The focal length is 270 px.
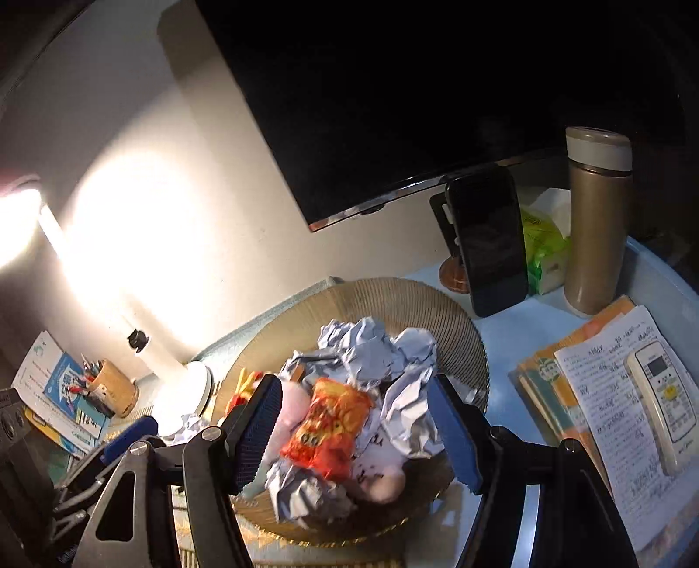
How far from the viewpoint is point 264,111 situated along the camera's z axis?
16.8 centimetres

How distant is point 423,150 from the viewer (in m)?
0.198

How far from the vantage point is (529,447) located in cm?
6.6

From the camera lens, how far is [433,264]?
1.319ft

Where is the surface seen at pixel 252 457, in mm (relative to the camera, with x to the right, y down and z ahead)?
(-33, 49, 75)

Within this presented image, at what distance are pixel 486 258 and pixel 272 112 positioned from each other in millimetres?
247

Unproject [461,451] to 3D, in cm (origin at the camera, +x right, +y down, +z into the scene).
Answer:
(3.5, 4.6, 7.4)

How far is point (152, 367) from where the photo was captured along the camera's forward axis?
358 mm

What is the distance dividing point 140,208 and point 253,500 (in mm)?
398

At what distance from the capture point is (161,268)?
345 millimetres

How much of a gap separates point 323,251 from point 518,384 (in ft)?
0.972

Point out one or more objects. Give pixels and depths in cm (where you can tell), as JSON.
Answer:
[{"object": "orange packet", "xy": [328, 428], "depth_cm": 17.9}, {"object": "green tissue pack", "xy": [546, 245], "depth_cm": 25.0}, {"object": "black phone", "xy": [492, 240], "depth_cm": 24.3}, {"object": "dark monitor", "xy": [393, 109], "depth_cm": 17.4}, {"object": "crumpled sheets", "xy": [371, 350], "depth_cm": 18.8}, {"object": "white remote control", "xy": [662, 402]}]

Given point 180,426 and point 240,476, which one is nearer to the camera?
point 240,476

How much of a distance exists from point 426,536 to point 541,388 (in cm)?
15.6

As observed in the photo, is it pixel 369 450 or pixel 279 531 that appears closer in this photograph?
pixel 279 531

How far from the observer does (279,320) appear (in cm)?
32.3

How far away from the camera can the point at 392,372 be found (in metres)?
0.189

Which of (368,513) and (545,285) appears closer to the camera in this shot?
(368,513)
